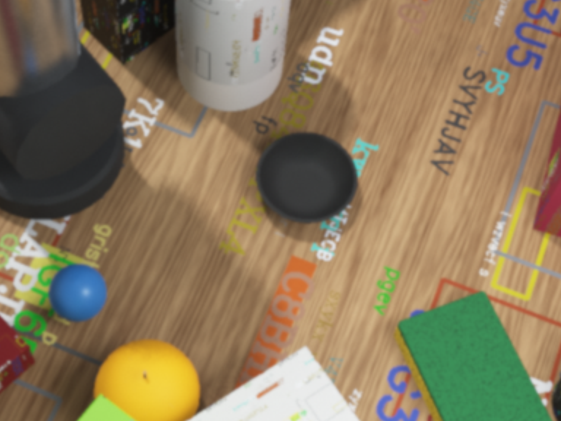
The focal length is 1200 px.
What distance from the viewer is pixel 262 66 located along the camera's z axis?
3.075ft

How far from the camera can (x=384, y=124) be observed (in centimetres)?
98.8

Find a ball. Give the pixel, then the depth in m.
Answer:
[78,293], 0.864 m

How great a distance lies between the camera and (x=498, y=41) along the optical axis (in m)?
1.03

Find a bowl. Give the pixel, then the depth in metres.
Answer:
(307, 177), 0.958 metres

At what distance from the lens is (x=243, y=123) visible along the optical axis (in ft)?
3.22

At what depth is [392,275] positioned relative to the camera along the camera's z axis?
93.0 centimetres

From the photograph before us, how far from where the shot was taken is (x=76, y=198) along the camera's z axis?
0.91 meters

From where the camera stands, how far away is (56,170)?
34.47 inches

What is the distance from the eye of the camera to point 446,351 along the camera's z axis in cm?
87.9
